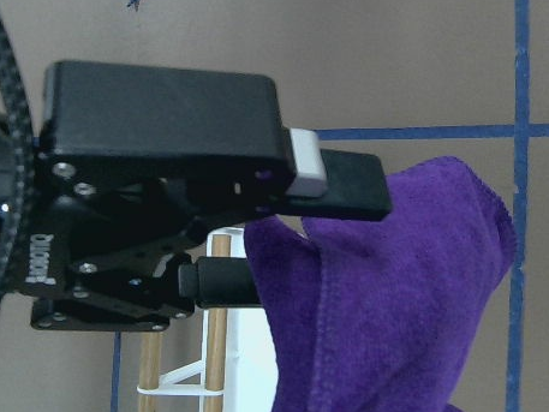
- what is distance of the point at (195, 274) to the camera
Use a full sentence.
- Measured from the camera, the point at (195, 274) is 0.215m away.
- Roughly how much farther back than the point at (23, 222) is the point at (131, 49)? Use a full sentence.
- The extra depth of the point at (131, 49) over the point at (23, 222) is 0.496m.
- How far away from the viewer does the point at (27, 357) sit? Use a full sentence.
- Judging by eye, the point at (27, 357) is 0.702m from the camera.
- How far does the point at (23, 222) sit from the point at (433, 334)? Use a full sentence.
- From the point at (433, 334) to the point at (23, 222) it is 0.121m.
- Estimate the distance from the camera to the point at (63, 368). Use a full sentence.
- The z-distance from the camera to the point at (63, 368) is 0.668m.
- Less than 0.8m between the lens and the point at (495, 93)? Write 1 for yes and 0 for no.
- 1
- I want to know how far the point at (433, 334) is from the camera. Use a full sentence.
- Looking through the camera, the point at (433, 334) is about 0.173m away.
- Find the real distance, not the image one, between the point at (27, 357) and the point at (195, 274). Use a full sentence.
- The vector from the point at (27, 357) to the point at (195, 274) has a length of 0.586m.
